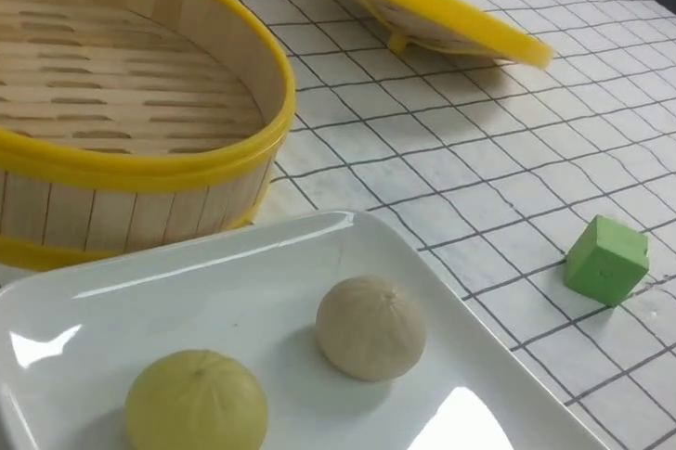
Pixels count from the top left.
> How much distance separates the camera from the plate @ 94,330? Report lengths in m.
0.362 m
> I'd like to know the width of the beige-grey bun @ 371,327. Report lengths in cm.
5.1 cm
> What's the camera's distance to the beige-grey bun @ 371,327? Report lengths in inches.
14.5 in
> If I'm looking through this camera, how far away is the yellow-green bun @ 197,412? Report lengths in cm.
30.3 cm
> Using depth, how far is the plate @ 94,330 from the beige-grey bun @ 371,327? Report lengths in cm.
12.1 cm
